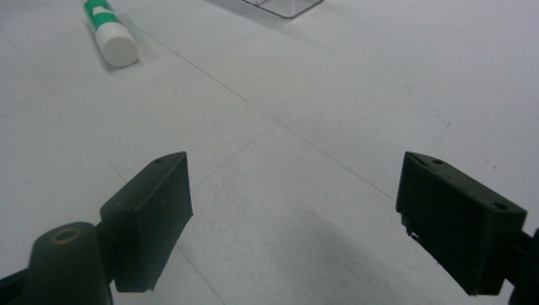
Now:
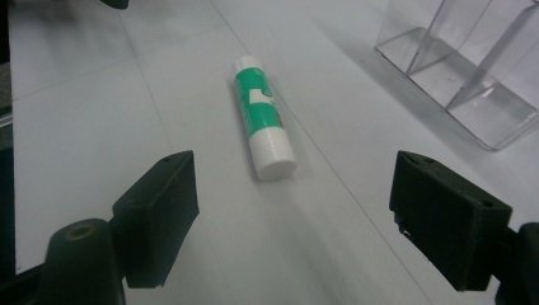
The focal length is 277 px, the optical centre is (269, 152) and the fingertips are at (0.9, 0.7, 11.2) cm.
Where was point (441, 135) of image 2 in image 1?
[255, 19]
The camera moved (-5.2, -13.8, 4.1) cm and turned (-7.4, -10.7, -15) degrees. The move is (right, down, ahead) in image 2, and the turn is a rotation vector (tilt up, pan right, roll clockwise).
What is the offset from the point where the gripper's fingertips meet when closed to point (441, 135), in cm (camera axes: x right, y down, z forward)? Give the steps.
In image 1: (255, 19)
Lens distortion: small
Without the rotation = (255, 19) rotated by (7.4, 10.7, 15) degrees = (351, -23)
Disparity in y = -23 − 135 = -158 px
Pixels from centre = -23 − 152 = -175 px
Depth = (focal length × move down − pixels from centre × move ahead) / disparity = (277 × (-13.8) − (-175) × 4.1) / (-158) = (-3822.6 − (-717.5)) / (-158) = -3105.1 / (-158) = 19.7 cm
Right of the camera = (x − centre x) × depth / focal length = (441 − 269) × 19.7 / 277 = 12.2 cm
Down from the camera = (y − centre y) × depth / focal length = (135 − 152) × 19.7 / 277 = -1.2 cm
Offset = (right, down, depth) − fingertips = (12.2, -1.2, 19.7) − (0.9, 0.7, 11.2) = (11.3, -1.9, 8.5) cm
If I closed now, would that point be between the fingertips? no
